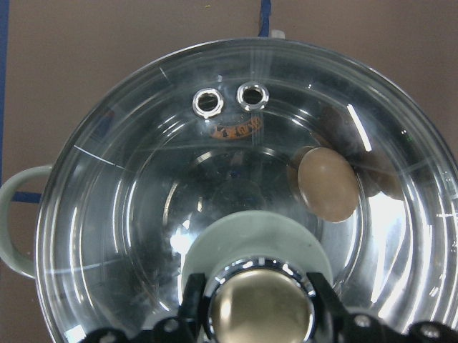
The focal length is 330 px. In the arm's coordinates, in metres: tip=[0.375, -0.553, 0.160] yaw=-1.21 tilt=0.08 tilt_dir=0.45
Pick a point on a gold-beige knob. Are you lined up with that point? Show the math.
Gold-beige knob: pixel (261, 306)
Going straight down, the gripper lands at: (255, 293)
Error right in the image ~ 0.000 m
Error up in the image ~ 0.006 m (measured parallel to the ground, though from here the point appears below the landing spot)
Image right, in the arm's axes = (cos(yaw), sin(yaw)) = (cos(-1.21), sin(-1.21)) = (0.353, -0.936)
Image up, in the arm's axes = (-sin(yaw), cos(yaw)) = (0.936, 0.353)
Move = error right * image right + error up * image up = 0.000 * (0.353, -0.936) + 0.006 * (0.936, 0.353) = (0.006, 0.002) m
Goal = tip + move = (0.375, -0.553) + (0.006, 0.002) = (0.381, -0.551) m
Length of the move = sqrt(0.006**2 + 0.002**2) = 0.006 m
Lined up (within 0.02 m)? 0.006 < 0.02, so yes
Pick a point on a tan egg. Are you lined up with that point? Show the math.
Tan egg: pixel (326, 179)
Going straight down, the gripper lands at: (255, 293)
Error right in the image ~ 0.057 m
Error up in the image ~ 0.051 m
Image right, in the arm's axes = (cos(yaw), sin(yaw)) = (cos(-1.21), sin(-1.21)) = (0.353, -0.936)
Image up, in the arm's axes = (-sin(yaw), cos(yaw)) = (0.936, 0.353)
Move = error right * image right + error up * image up = 0.057 * (0.353, -0.936) + 0.051 * (0.936, 0.353) = (0.068, -0.035) m
Goal = tip + move = (0.375, -0.553) + (0.068, -0.035) = (0.443, -0.588) m
Length of the move = sqrt(0.068**2 + (-0.035)**2) = 0.076 m
Lined up (within 0.02 m)? 0.076 >= 0.02, so no
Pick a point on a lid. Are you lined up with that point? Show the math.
Lid: pixel (287, 128)
Going straight down, the gripper lands at: (255, 293)
Error right in the image ~ 0.031 m
Error up in the image ~ 0.090 m
Image right, in the arm's axes = (cos(yaw), sin(yaw)) = (cos(-1.21), sin(-1.21)) = (0.353, -0.936)
Image up, in the arm's axes = (-sin(yaw), cos(yaw)) = (0.936, 0.353)
Move = error right * image right + error up * image up = 0.031 * (0.353, -0.936) + 0.090 * (0.936, 0.353) = (0.095, 0.003) m
Goal = tip + move = (0.375, -0.553) + (0.095, 0.003) = (0.470, -0.550) m
Length of the move = sqrt(0.095**2 + 0.003**2) = 0.095 m
Lined up (within 0.02 m)? 0.095 >= 0.02, so no
